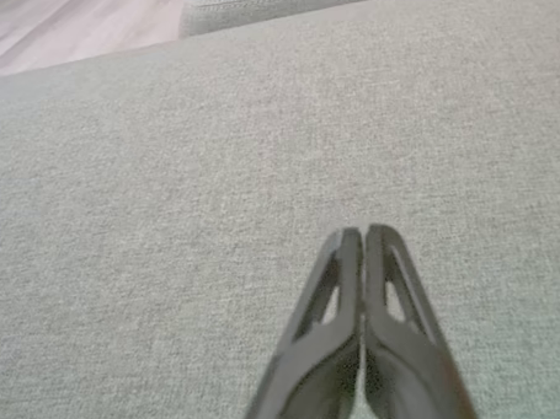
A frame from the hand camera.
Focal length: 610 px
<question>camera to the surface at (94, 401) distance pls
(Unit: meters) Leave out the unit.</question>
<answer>0.193</answer>
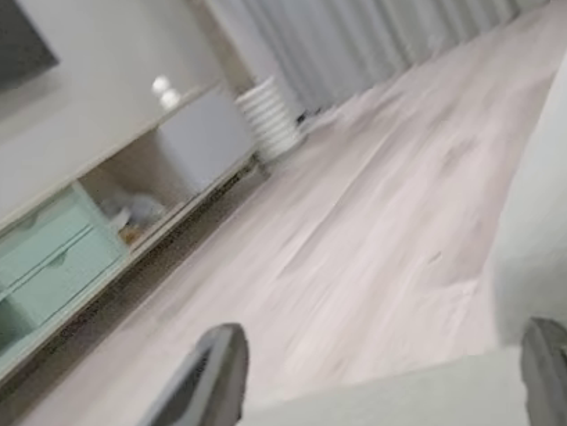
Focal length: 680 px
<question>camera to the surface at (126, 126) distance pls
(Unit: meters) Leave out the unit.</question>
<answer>3.180</answer>
